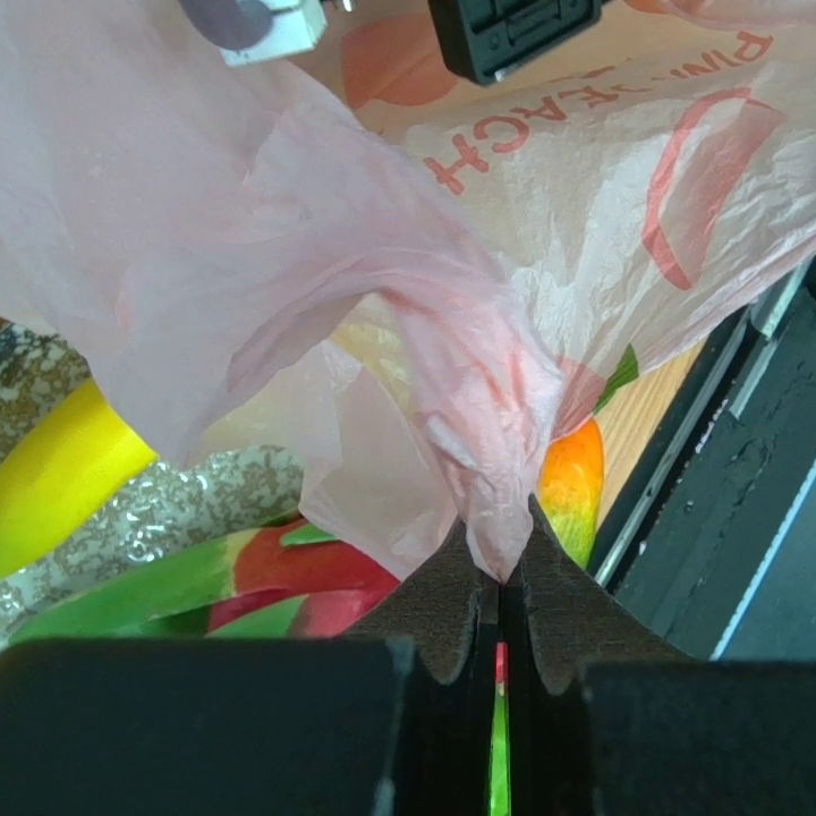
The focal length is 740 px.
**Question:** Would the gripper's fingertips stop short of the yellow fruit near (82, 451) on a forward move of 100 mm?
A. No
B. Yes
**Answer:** A

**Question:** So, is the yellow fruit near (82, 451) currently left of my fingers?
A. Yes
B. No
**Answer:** A

